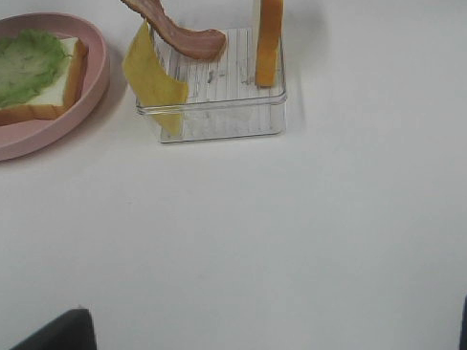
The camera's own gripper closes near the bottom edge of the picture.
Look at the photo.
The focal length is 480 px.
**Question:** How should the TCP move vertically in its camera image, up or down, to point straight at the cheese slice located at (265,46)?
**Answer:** up

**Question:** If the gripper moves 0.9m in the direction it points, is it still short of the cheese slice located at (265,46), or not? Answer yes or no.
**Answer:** no

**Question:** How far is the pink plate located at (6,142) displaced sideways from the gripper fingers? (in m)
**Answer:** left by 0.245m

